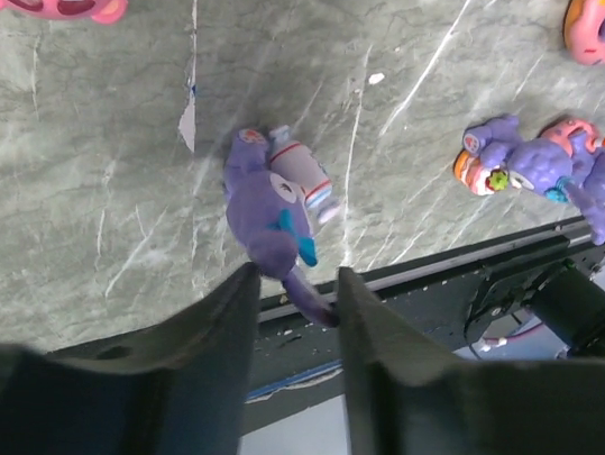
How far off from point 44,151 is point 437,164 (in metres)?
0.20

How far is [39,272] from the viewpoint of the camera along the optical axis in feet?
0.61

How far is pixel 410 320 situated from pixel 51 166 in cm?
29.7

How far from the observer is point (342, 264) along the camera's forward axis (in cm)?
28.0

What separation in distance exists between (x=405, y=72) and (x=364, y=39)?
32 mm

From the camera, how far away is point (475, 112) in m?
0.25

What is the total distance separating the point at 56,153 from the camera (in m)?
0.16

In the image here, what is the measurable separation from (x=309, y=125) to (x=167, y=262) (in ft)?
0.31

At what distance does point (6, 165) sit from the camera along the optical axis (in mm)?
153

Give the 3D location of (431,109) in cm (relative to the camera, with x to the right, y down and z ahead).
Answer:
(6.8, -6.2, 22.9)

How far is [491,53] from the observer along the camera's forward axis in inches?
8.78

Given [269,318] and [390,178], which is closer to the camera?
[390,178]

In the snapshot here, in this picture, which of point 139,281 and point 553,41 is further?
point 553,41

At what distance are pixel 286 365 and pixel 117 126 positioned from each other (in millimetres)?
218

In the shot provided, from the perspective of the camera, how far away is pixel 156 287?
0.22m

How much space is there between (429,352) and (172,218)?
14.9 centimetres

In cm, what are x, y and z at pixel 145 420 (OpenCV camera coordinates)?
(-2.0, 2.4, 5.6)

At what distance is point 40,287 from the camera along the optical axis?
0.623ft

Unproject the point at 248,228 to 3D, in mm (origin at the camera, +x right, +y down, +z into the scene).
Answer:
(-18, 0, 151)

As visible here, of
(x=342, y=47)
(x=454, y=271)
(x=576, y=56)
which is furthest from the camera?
(x=454, y=271)

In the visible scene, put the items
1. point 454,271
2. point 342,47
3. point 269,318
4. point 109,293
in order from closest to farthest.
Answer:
point 342,47
point 109,293
point 269,318
point 454,271

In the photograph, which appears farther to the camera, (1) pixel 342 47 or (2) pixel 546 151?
(2) pixel 546 151

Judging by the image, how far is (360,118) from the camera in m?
0.21
